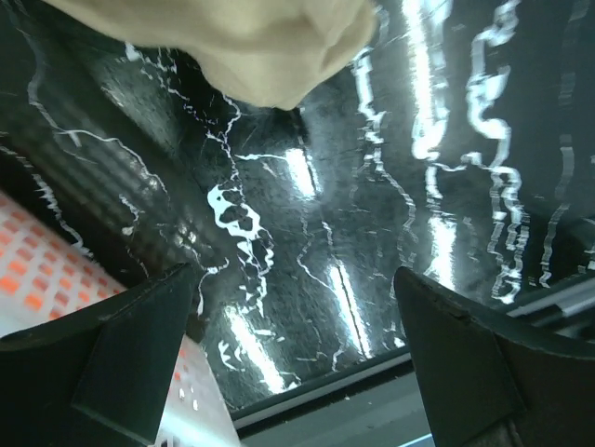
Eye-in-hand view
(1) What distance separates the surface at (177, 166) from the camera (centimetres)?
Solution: Roughly 19.9 cm from the viewpoint.
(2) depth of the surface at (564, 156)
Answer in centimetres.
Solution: That's 25.3 cm.
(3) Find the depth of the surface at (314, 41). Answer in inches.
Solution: The camera is 5.9 in from the surface at (314, 41).
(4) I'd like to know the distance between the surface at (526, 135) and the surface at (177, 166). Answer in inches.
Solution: I'd say 8.8 in.
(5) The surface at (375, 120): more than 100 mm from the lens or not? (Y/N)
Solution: Y
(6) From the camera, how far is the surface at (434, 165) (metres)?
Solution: 0.234 m from the camera.
